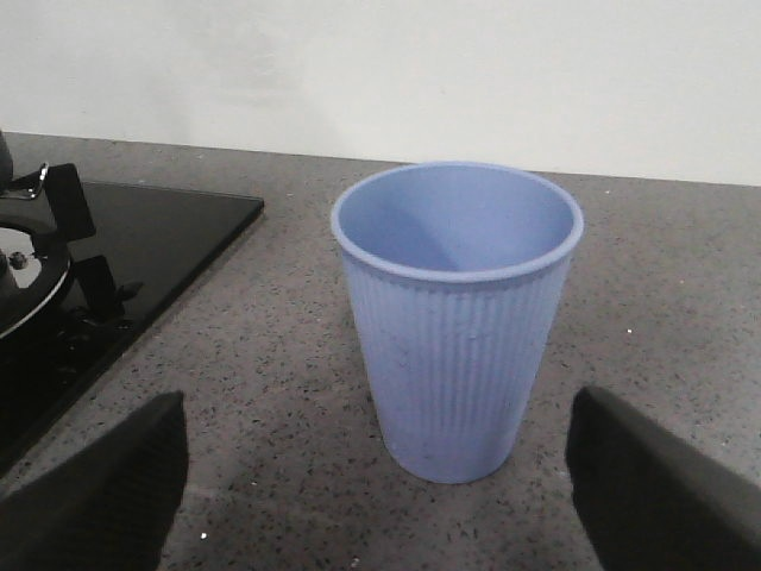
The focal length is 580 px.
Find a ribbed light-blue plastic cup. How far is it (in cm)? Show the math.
Pixel: (456, 249)
Edges: (385, 444), (476, 164)
Size in pixels = sqrt((476 - 385)**2 + (444 - 164)**2) = 294 px
Actual size ~ 11.9 cm
Depth = focal length * actual size / size in pixels = 580 * 11.9 / 294 = 23.5 cm
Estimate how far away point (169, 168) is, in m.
0.512
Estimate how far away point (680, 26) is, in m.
0.397
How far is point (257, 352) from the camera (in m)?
0.302
